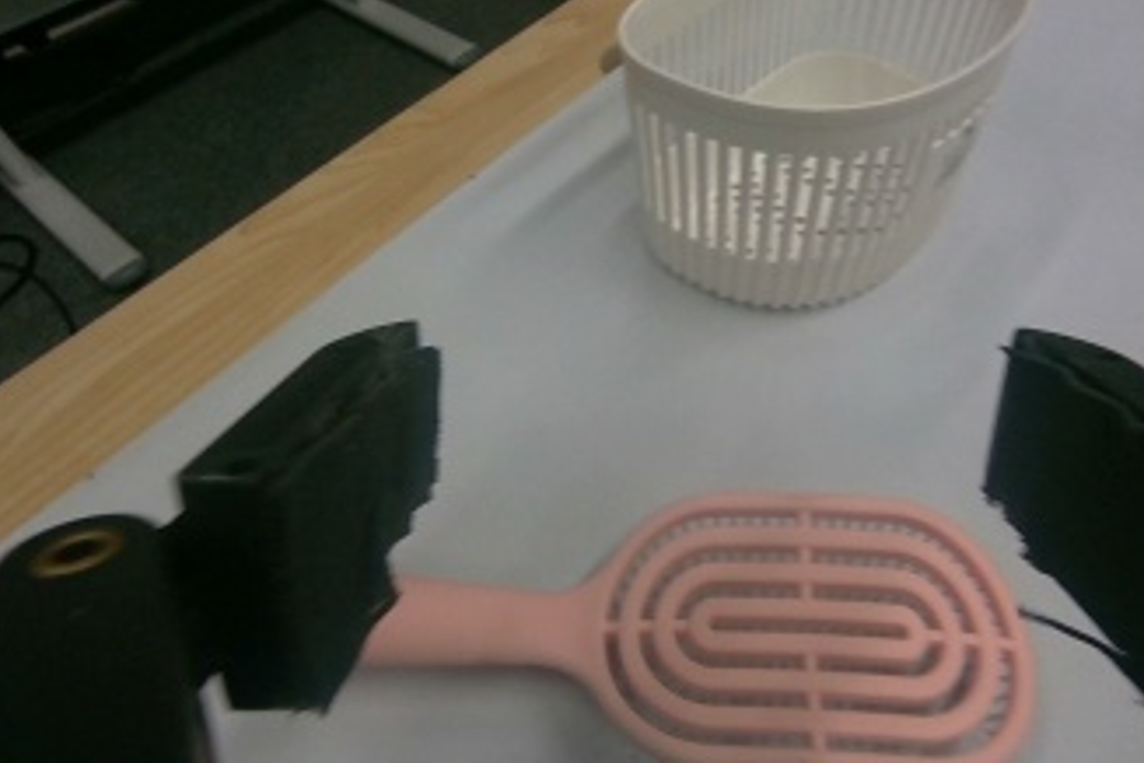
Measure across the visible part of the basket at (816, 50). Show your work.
True size ~ 12.1 cm
Edge pixels: (631, 115), (981, 115)
Size in pixels = 981 - 631 = 350 px
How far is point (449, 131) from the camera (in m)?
0.424
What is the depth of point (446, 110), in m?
0.439
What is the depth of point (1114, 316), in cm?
29.7
